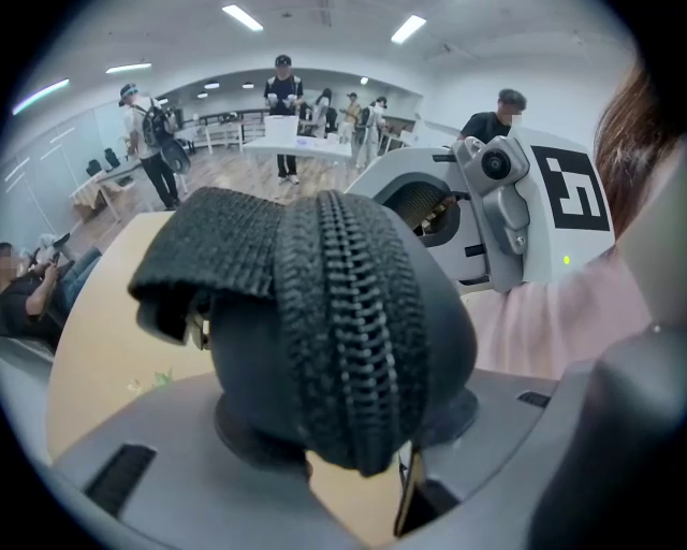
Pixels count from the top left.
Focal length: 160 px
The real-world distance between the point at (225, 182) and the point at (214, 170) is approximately 2.5 feet.
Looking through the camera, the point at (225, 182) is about 6.3 feet away.
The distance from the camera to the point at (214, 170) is 7.0 feet.
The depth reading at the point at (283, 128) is 3.4 feet.
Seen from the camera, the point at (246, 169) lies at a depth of 7.5 feet.
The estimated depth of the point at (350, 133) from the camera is 3.3 feet.
